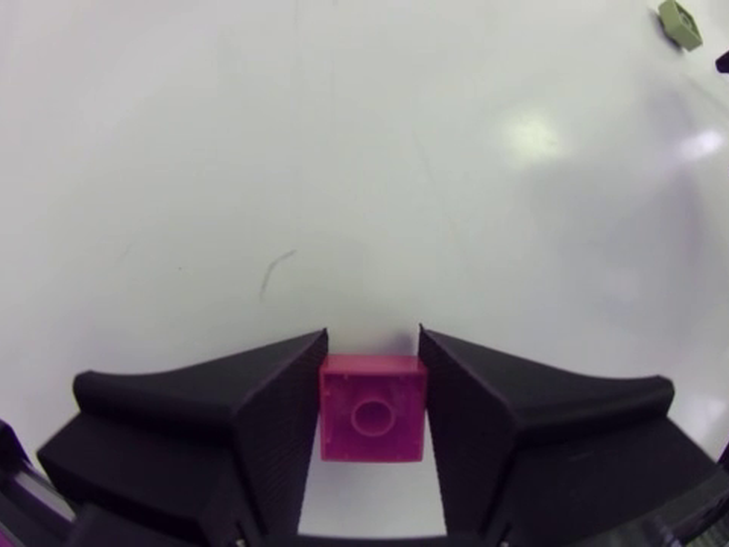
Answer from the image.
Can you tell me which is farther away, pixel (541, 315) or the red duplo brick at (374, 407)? Pixel (541, 315).
